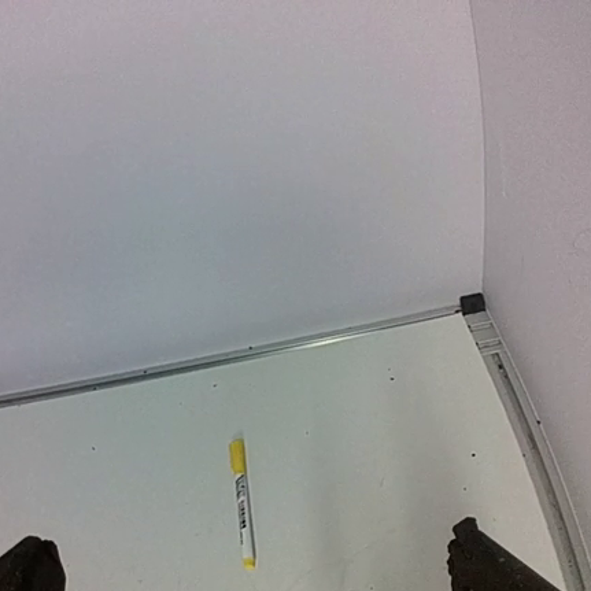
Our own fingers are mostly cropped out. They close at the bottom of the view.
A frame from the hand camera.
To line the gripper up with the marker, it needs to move 0.6 inches left.
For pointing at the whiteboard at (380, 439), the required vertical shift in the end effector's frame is down.
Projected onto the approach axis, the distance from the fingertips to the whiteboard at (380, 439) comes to 11.4 inches.
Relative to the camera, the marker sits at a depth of 19.3 inches.
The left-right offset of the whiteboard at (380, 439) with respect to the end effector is 5.0 inches right.
